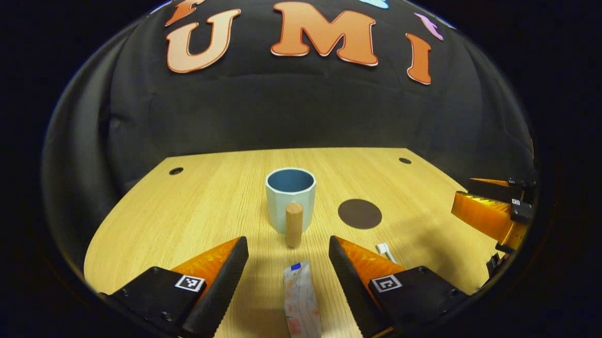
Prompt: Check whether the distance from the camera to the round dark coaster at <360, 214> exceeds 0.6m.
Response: No

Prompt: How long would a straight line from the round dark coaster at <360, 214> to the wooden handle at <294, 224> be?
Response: 17.1cm

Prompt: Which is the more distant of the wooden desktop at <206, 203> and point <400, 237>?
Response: The wooden desktop at <206, 203>

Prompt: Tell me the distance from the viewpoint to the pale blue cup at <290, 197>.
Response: 22.1cm

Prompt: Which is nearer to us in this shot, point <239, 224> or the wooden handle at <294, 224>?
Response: The wooden handle at <294, 224>

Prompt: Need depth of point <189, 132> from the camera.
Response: 52.1cm

